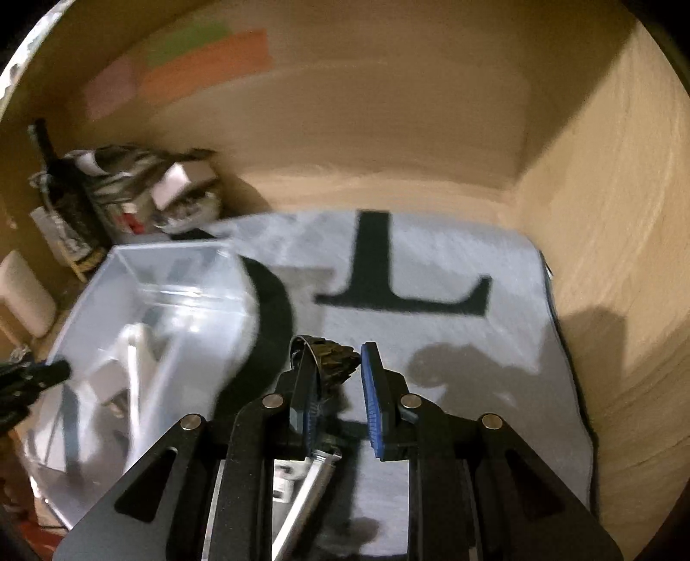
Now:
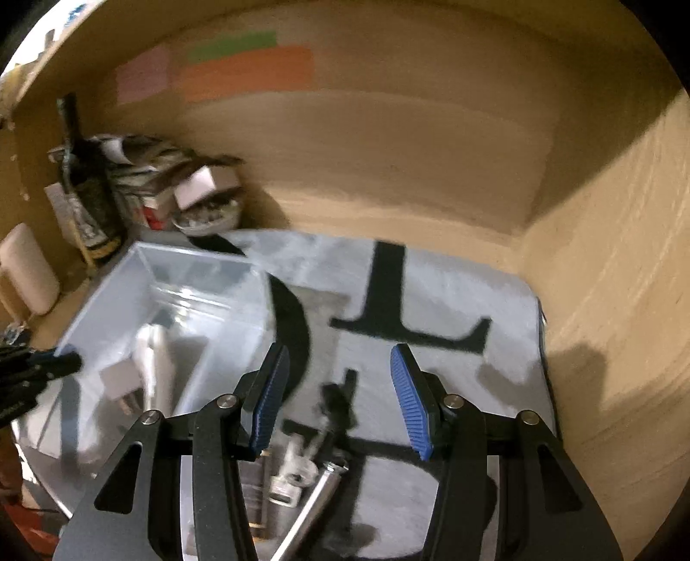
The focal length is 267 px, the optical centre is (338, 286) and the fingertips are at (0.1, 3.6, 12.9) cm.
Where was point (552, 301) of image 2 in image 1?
[555, 250]
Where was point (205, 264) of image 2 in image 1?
[187, 259]
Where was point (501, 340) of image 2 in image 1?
[504, 298]
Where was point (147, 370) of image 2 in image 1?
[130, 368]
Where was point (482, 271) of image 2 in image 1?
[476, 228]
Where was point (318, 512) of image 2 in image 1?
[312, 507]
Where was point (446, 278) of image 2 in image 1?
[437, 239]
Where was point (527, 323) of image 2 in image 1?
[531, 278]
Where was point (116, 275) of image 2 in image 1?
[98, 281]
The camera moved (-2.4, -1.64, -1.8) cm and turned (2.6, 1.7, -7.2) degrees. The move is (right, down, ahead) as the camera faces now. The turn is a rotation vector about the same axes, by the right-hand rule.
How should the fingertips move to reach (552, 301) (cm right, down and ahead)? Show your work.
In image 1: (555, 250)
Lens distortion: too large to triangulate
Estimated depth ≈ 23.2 cm
Right of the camera ≈ 24.5 cm
Down from the camera ≈ 1.8 cm
Offset = (right, down, depth) - fingertips = (24.5, 1.8, 23.2) - (0.1, 3.6, 12.9) = (24.4, -1.8, 10.3) cm
Would closing now pinch that exact spot? no
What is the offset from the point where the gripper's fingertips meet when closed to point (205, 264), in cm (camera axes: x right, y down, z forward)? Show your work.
In image 1: (187, 259)
Lens distortion: too large to triangulate
Estimated depth ≈ 22.4 cm
Right of the camera ≈ -12.2 cm
Down from the camera ≈ -2.0 cm
Offset = (right, down, depth) - fingertips = (-12.2, -2.0, 22.4) - (0.1, 3.6, 12.9) = (-12.3, -5.6, 9.5) cm
Would closing now pinch that exact spot? no
